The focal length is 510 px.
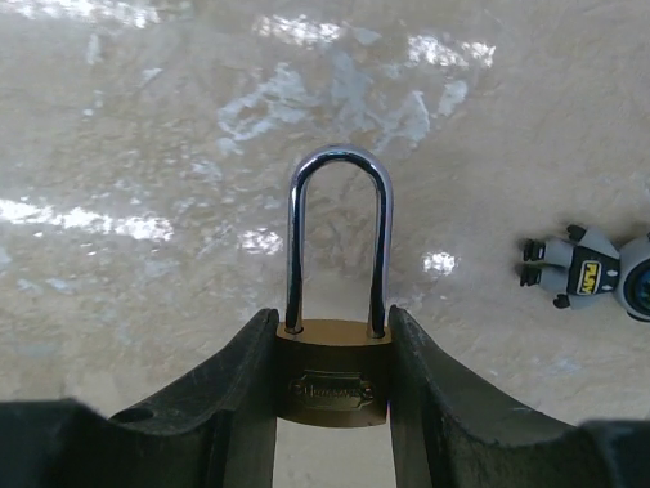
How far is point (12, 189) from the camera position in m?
0.178

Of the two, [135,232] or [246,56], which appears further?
[135,232]

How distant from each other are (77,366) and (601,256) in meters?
0.195

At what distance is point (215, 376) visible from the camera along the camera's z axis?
9.2 centimetres

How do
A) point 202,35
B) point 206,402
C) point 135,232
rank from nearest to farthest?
point 206,402 → point 202,35 → point 135,232

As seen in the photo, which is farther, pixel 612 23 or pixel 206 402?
pixel 612 23

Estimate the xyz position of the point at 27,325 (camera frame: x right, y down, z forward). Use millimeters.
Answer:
(-114, 31, 195)

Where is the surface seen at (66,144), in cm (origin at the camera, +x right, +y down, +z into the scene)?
(-8.6, -3.3, 17.2)

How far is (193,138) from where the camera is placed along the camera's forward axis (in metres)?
0.168

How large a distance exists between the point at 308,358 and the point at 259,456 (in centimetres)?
2.8

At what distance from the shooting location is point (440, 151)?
0.165 meters

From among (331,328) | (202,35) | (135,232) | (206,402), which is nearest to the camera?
(206,402)

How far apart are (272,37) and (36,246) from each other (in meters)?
0.112

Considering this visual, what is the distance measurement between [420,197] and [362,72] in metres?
0.044

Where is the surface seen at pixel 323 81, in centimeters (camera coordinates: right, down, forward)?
(0.0, -5.1, 16.0)

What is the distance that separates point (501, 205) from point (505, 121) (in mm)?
27

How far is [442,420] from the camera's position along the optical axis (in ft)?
0.232

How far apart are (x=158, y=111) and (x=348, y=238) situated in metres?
0.075

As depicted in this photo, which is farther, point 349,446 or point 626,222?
point 349,446

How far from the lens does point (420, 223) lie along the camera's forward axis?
173 millimetres

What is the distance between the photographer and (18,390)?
20.5 cm

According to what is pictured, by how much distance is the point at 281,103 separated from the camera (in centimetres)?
16.3

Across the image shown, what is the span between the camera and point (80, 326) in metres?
0.193
